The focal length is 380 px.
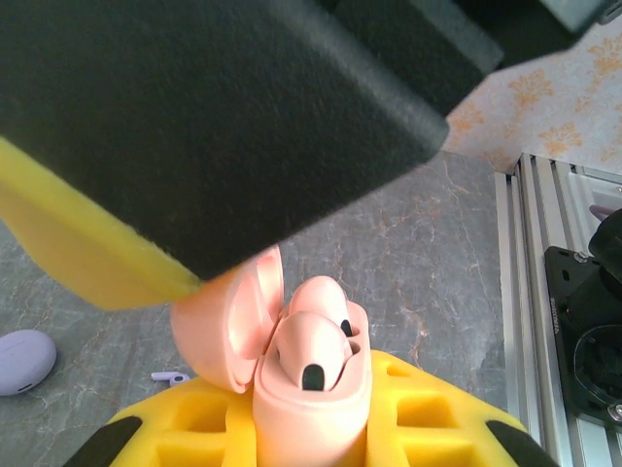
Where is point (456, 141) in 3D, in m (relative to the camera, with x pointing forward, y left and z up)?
(0.624, -0.246, 0.152)

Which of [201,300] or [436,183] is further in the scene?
[436,183]

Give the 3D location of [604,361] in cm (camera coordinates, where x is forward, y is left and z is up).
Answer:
(34.1, -26.8, -11.4)

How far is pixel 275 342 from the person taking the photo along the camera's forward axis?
0.230ft

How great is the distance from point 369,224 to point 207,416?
0.396 metres

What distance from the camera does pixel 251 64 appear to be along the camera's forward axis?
1.53 inches

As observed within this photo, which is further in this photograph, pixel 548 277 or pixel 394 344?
pixel 548 277

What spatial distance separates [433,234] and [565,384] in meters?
0.192

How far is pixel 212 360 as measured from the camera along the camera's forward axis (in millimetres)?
60

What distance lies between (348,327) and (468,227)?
16.86 inches

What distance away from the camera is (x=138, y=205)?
4.5 centimetres

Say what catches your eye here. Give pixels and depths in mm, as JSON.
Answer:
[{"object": "salmon-pink stemmed earbud", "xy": [310, 347], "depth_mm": 61}, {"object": "open salmon-pink plastic charging case", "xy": [311, 428], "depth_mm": 57}]

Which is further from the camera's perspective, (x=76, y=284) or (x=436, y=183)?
(x=436, y=183)

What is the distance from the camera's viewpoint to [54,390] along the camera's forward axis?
0.289 metres

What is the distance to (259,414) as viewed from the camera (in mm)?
60

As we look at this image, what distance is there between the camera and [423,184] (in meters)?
0.517

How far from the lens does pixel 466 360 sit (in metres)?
0.339

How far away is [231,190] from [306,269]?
0.354 m
